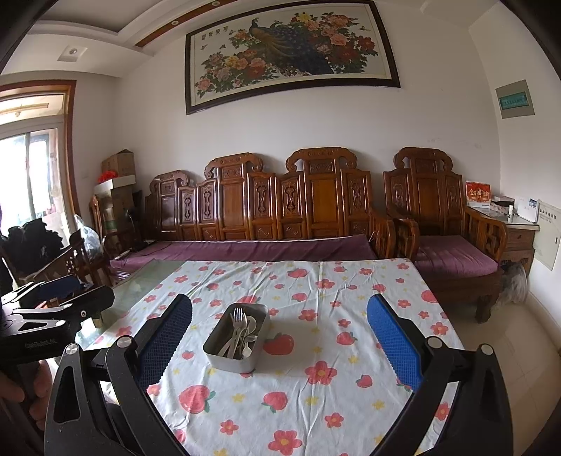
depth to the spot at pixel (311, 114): 142 centimetres
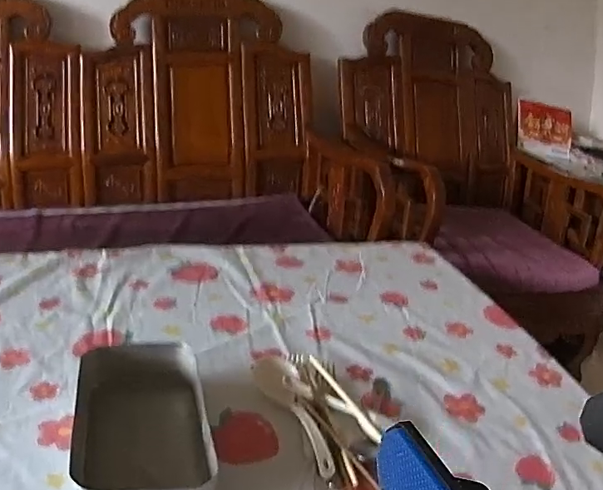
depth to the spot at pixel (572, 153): 185 centimetres
